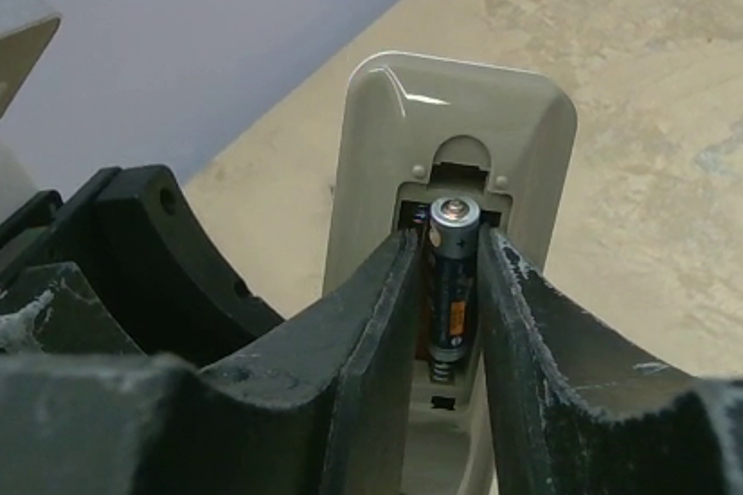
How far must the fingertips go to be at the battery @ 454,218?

1.3 cm

